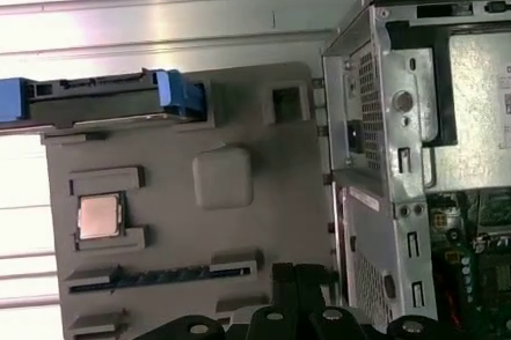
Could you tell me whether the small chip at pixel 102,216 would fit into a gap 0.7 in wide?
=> nope
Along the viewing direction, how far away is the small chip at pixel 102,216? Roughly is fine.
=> Roughly 0.36 m.
